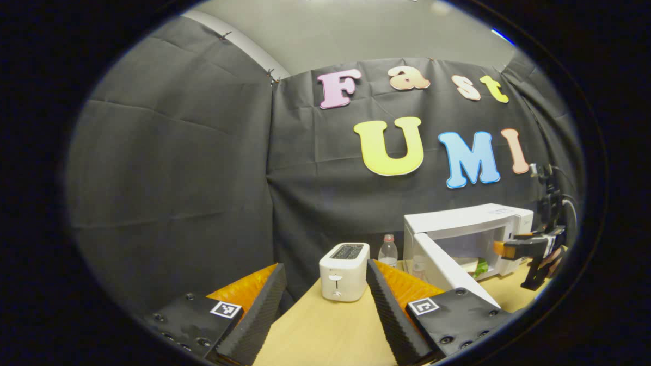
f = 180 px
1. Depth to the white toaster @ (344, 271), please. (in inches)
17.3in
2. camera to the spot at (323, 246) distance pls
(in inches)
33.1in
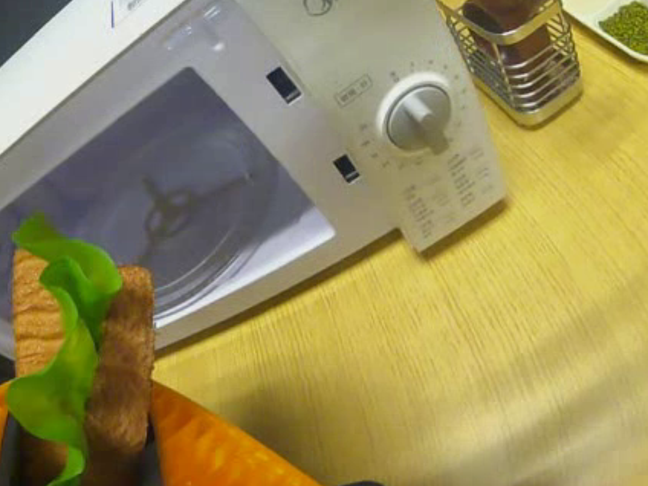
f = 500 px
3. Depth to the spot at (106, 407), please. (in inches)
4.2in
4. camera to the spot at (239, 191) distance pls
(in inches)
14.8in
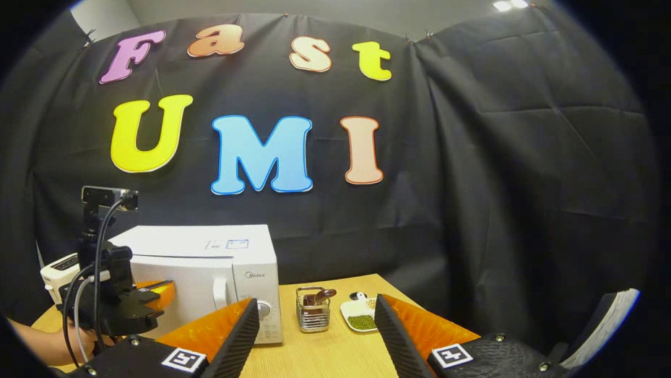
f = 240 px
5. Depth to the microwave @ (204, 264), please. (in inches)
12.8in
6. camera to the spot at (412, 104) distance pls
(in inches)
38.6in
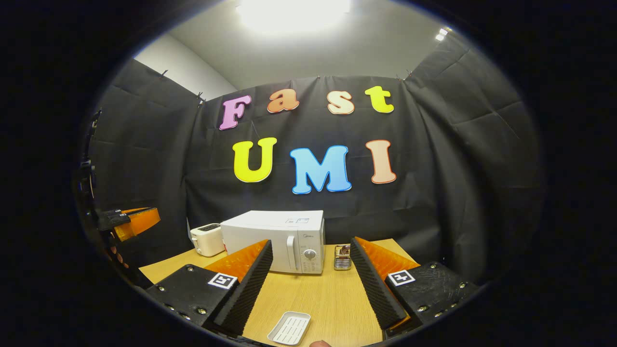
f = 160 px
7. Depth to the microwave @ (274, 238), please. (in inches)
19.7in
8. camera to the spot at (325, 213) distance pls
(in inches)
33.8in
